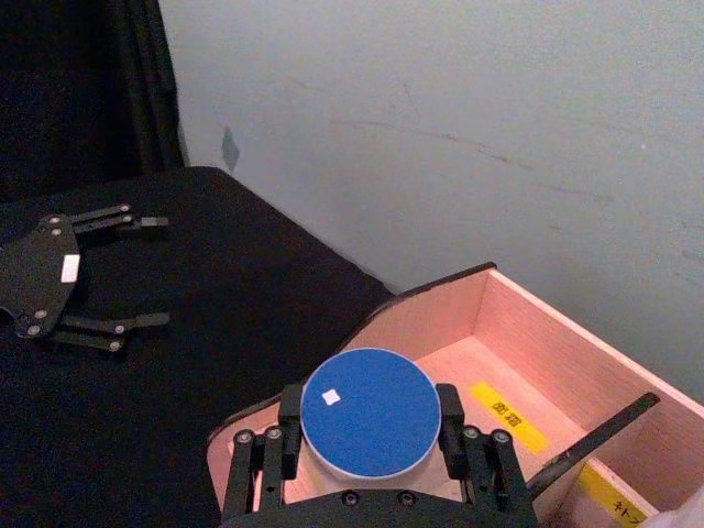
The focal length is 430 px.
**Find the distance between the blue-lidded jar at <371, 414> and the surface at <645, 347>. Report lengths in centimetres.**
About 23.2 centimetres

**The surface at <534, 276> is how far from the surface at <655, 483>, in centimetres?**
About 15.7 centimetres

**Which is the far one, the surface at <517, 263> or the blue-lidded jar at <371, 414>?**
The surface at <517, 263>

